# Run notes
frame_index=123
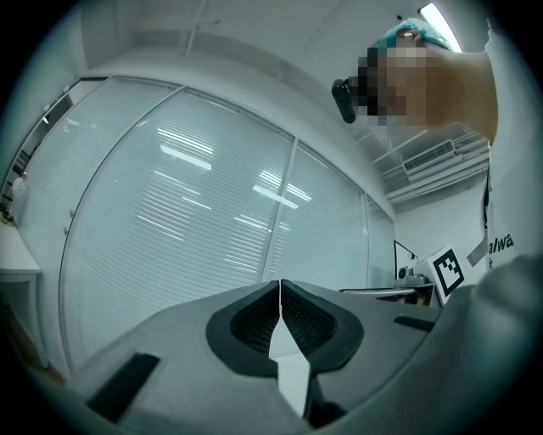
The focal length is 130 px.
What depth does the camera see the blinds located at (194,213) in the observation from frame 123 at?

570 mm

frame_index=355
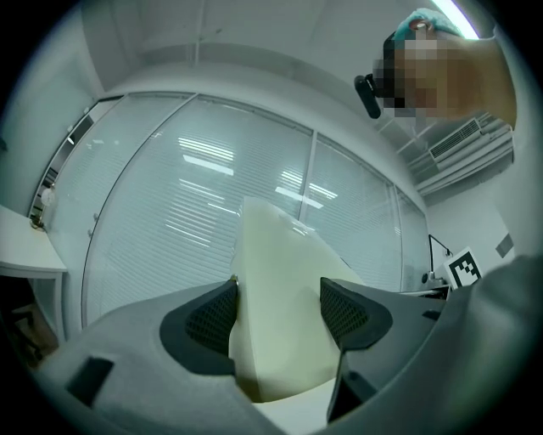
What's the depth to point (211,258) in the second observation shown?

522 mm

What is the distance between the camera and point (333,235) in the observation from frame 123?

993 mm

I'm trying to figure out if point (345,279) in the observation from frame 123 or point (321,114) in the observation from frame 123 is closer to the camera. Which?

Point (345,279) in the observation from frame 123

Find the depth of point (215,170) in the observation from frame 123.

675 mm

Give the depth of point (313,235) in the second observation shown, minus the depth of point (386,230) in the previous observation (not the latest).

-952 mm

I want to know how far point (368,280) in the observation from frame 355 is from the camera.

718 mm

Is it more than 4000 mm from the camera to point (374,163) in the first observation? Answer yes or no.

No

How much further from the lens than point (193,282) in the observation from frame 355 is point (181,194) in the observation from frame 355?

92 mm

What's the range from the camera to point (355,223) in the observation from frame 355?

823 mm

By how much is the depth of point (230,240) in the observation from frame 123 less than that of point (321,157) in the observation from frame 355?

303 mm

